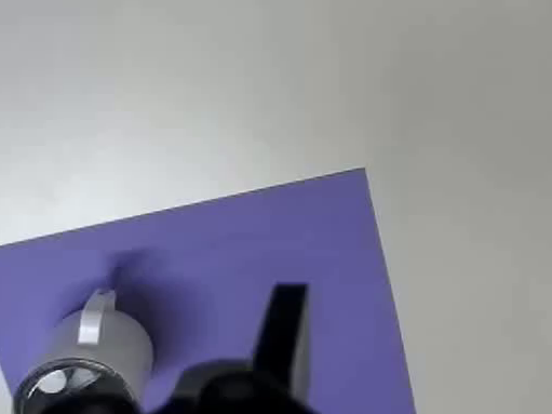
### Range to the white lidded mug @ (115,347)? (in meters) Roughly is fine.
Estimated at 0.60 m.

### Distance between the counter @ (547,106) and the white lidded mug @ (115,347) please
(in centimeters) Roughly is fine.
Around 39 cm, point to point.

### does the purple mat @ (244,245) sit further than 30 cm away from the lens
Yep.

